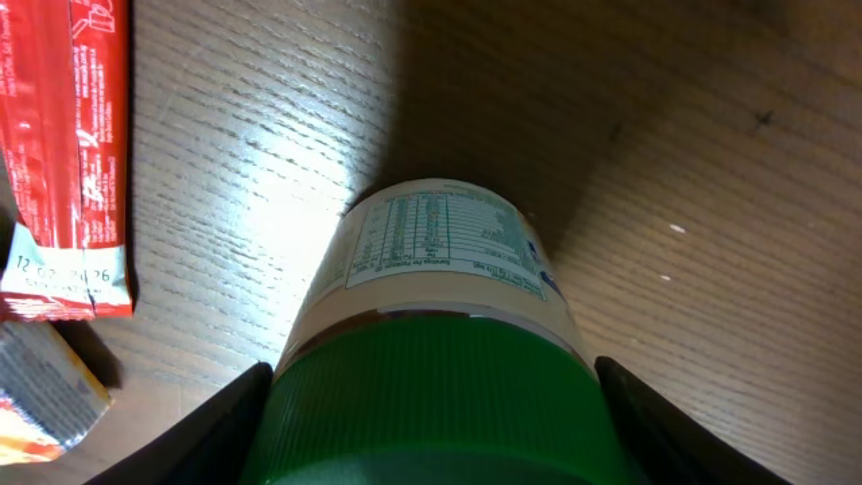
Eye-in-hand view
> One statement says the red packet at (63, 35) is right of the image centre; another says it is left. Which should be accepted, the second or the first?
the second
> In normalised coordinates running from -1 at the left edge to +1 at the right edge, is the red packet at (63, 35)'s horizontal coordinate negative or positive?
negative
